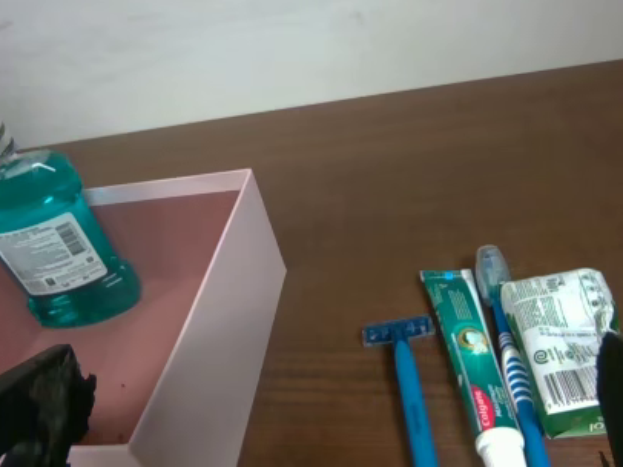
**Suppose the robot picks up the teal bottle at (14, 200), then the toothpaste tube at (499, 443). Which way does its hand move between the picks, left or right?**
right

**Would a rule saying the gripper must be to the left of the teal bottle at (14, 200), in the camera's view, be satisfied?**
no

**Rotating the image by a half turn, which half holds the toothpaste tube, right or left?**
left

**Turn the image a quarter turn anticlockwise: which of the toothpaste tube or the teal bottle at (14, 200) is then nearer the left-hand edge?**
the teal bottle

